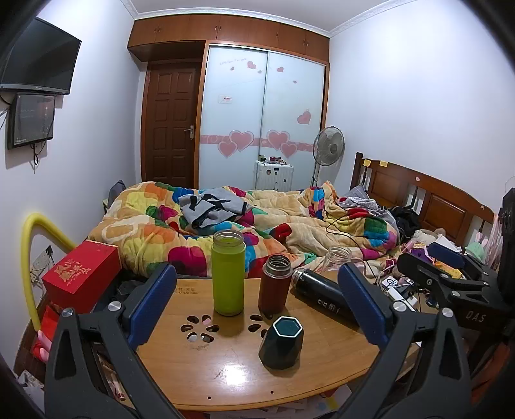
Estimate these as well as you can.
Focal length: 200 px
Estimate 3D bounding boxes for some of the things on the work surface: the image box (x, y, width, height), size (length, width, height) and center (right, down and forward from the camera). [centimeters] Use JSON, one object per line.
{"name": "dark green faceted cup", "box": [258, 316, 46, 53], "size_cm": [5.9, 5.7, 9.2], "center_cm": [3.5, 22.5, 26.6]}
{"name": "brown bottle", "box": [258, 254, 34, 61], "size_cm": [5.5, 3.7, 12.7], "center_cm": [3.2, 16.3, 38.3]}

